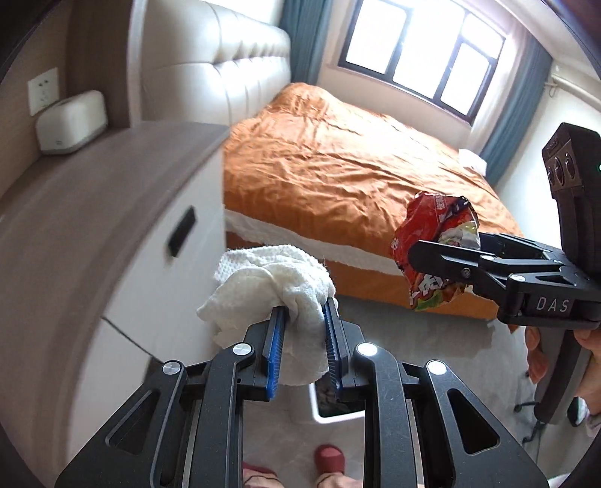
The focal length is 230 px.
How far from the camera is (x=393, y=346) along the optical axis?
38.55 inches

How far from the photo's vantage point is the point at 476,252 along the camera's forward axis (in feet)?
0.314

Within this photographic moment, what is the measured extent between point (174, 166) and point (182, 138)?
3.46 inches

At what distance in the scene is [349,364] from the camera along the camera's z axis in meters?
0.072

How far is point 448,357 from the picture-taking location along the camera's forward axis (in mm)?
969

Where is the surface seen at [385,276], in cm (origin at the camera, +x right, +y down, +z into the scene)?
(31.7, 9.3, 81.9)

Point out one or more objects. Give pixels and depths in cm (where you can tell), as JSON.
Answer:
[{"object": "bin", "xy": [338, 413]}, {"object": "crumpled white paper towel", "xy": [263, 282], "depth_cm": 11.4}]

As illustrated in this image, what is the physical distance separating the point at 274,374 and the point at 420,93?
2745 mm

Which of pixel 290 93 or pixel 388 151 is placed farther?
pixel 290 93

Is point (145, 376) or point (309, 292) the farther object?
point (145, 376)

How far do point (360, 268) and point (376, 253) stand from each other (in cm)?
9.5

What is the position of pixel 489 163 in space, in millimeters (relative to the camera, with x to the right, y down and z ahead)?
(2024, -938, 1732)

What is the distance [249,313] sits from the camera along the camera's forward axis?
4.59 inches

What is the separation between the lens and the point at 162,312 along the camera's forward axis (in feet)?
0.894

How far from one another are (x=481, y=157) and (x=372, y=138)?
1.703 meters

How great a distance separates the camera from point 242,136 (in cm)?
78.4

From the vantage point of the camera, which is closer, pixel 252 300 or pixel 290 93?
pixel 252 300

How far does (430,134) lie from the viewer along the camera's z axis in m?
1.998
